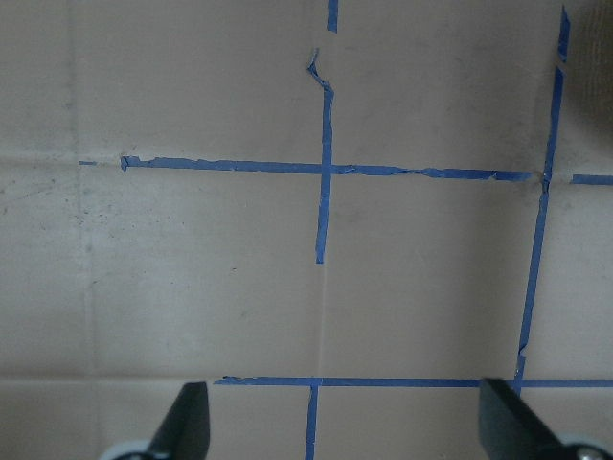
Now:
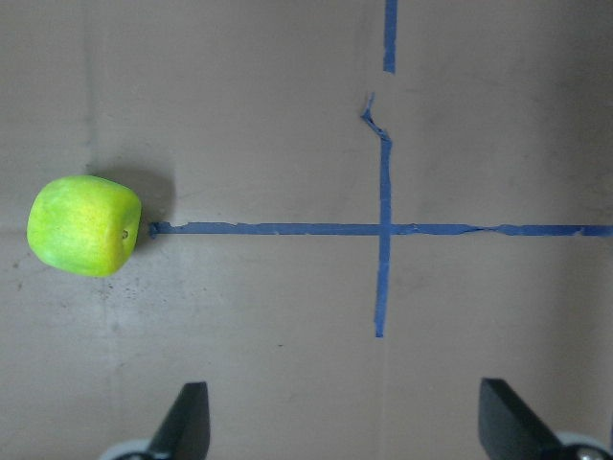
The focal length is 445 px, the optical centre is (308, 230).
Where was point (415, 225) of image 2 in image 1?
[352, 166]
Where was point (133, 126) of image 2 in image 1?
[108, 70]
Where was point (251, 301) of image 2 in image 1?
[209, 229]
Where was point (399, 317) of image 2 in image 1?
[338, 247]
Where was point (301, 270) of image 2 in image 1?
[253, 203]
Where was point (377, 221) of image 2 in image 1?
[320, 162]
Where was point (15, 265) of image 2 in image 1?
[2, 191]
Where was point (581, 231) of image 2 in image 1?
[495, 175]
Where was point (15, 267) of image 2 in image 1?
[2, 193]
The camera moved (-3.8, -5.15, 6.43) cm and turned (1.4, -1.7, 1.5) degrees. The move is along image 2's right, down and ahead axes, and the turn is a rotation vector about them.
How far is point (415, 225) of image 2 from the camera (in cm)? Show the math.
Match in image 1: (352, 166)
Lens distortion: small
Without the rotation = (352, 166) rotated by (-1.4, 1.7, -1.5) degrees = (364, 176)
Shift in x = 364 - 415 = -51 px
Pixels from centre = 364 - 308 = 56 px
Depth = (focal length × move right - pixels from centre × move ahead) / shift = (445 × (-3.8) - 56 × 6.43) / (-51) = (-1691 - 360.08) / (-51) = -2051.08 / (-51) = 40.2 cm
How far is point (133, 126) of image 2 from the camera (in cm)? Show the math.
Match in image 1: (108, 70)
Lens distortion: small
Without the rotation = (108, 70) rotated by (-1.4, 1.7, -1.5) degrees = (121, 89)
Shift in y = 89 - 126 = -37 px
Pixels from centre = 89 - 230 = -141 px
Depth = (focal length × move down - pixels from centre × move ahead) / shift = (445 × (-5.15) - (-141) × 6.43) / (-37) = (-2291.75 - (-906.63)) / (-37) = -1385.12 / (-37) = 37.4 cm
